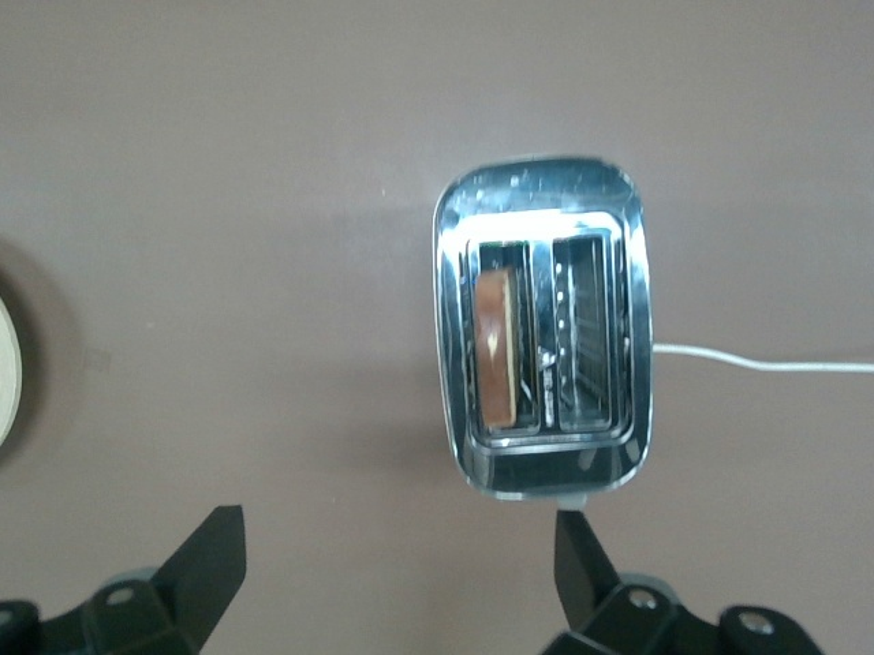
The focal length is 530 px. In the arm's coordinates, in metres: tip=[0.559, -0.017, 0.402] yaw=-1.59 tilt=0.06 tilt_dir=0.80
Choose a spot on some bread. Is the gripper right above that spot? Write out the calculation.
Bread: at (495, 348)
Going straight down, the gripper lands at: (442, 355)
Error right in the picture ~ 0.039 m
Error up in the picture ~ 0.034 m
Picture right, in the arm's axes = (cos(yaw), sin(yaw)) = (cos(-1.59), sin(-1.59)) = (-0.019, -1.000)
Picture up, in the arm's axes = (-sin(yaw), cos(yaw)) = (1.000, -0.019)
Move = error right * picture right + error up * picture up = 0.039 * (-0.019, -1.000) + 0.034 * (1.000, -0.019) = (0.033, -0.040) m
New position = tip + move = (0.559, -0.017) + (0.033, -0.040) = (0.592, -0.057) m
Length of the move = sqrt(0.033**2 + (-0.040)**2) = 0.052 m
Lined up (within 0.02 m)? 0.052 >= 0.02, so no
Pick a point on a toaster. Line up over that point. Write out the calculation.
Toaster: at (542, 326)
Going straight down, the gripper lands at: (442, 355)
Error right in the picture ~ 0.077 m
Error up in the picture ~ 0.043 m
Picture right, in the arm's axes = (cos(yaw), sin(yaw)) = (cos(-1.59), sin(-1.59)) = (-0.019, -1.000)
Picture up, in the arm's axes = (-sin(yaw), cos(yaw)) = (1.000, -0.019)
Move = error right * picture right + error up * picture up = 0.077 * (-0.019, -1.000) + 0.043 * (1.000, -0.019) = (0.042, -0.078) m
New position = tip + move = (0.559, -0.017) + (0.042, -0.078) = (0.601, -0.095) m
Length of the move = sqrt(0.042**2 + (-0.078)**2) = 0.089 m
Already lined up (within 0.02 m)? 0.089 >= 0.02, so no
